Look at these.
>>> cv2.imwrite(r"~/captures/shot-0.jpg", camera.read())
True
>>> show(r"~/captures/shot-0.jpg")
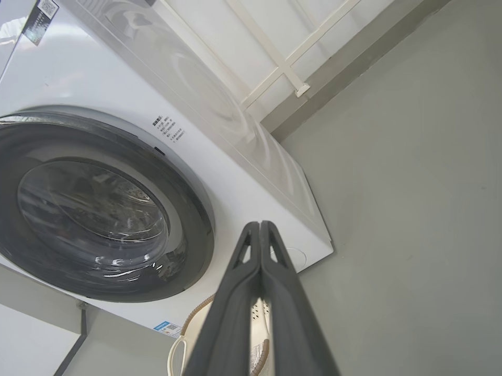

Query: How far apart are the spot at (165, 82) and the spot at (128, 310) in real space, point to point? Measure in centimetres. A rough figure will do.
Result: 58
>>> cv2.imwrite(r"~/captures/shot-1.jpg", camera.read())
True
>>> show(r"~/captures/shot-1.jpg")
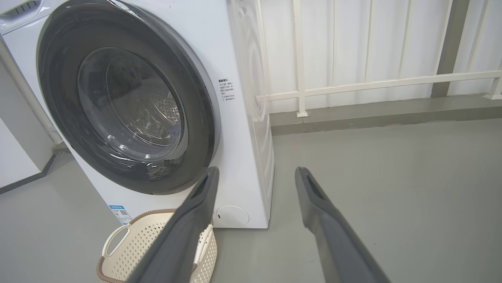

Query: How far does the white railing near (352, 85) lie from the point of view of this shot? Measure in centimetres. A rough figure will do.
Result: 105
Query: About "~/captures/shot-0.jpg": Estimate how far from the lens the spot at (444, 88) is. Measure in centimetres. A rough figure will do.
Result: 66
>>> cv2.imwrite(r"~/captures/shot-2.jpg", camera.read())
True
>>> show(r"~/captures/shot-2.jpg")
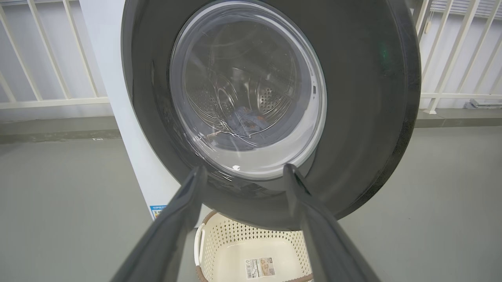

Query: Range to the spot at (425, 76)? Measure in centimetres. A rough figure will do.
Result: 120
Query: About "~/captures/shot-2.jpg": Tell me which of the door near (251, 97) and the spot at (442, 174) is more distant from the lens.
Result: spot at (442, 174)
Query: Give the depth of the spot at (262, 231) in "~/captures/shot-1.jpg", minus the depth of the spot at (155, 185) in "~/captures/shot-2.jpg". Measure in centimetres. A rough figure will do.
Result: 11
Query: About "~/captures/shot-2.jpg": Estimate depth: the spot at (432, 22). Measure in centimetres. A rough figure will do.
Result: 106
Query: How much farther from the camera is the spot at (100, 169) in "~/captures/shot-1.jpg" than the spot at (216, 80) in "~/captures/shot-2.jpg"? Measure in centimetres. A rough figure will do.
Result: 11
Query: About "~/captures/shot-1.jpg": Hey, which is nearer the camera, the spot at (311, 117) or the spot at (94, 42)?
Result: spot at (94, 42)
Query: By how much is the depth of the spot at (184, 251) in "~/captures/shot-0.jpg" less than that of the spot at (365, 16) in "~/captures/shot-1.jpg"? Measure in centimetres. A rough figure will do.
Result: 42
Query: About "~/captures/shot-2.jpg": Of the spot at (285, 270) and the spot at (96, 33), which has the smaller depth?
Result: spot at (96, 33)
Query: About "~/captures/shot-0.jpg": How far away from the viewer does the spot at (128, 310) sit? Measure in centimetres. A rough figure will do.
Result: 66
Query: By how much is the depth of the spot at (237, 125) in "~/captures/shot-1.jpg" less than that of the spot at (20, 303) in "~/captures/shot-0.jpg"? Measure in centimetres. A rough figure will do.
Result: 86
